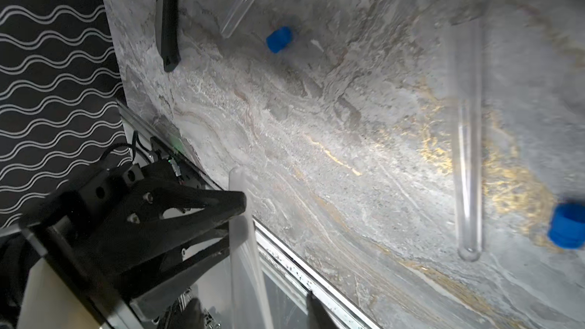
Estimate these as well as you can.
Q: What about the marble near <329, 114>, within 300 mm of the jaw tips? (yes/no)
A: Yes
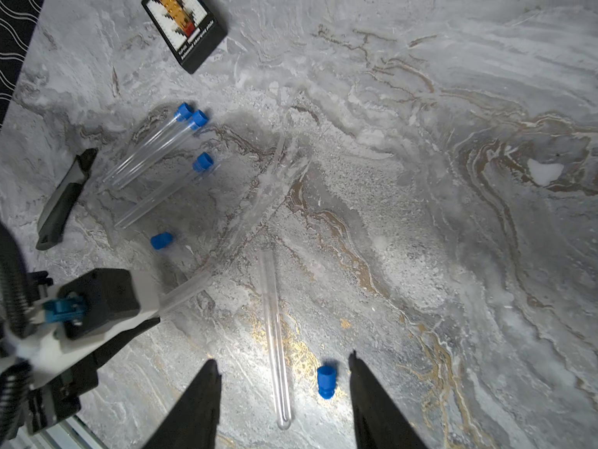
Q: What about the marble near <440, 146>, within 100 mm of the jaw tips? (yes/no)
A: No
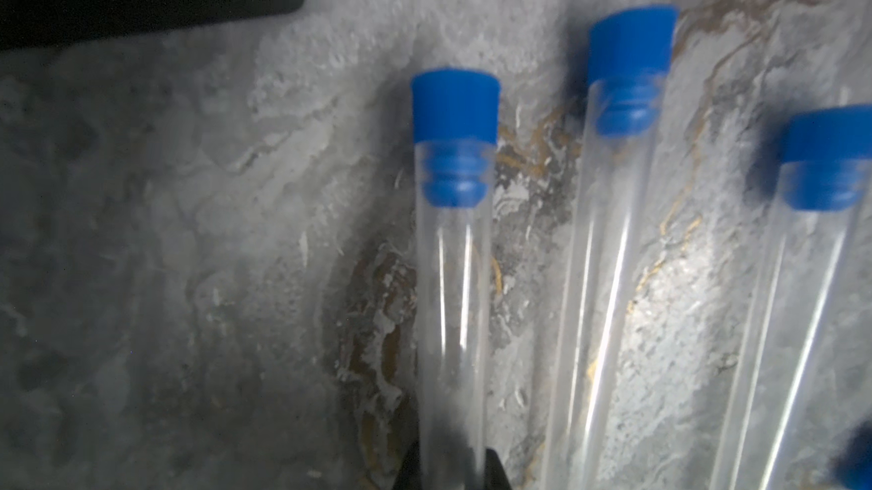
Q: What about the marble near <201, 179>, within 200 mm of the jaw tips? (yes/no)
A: Yes
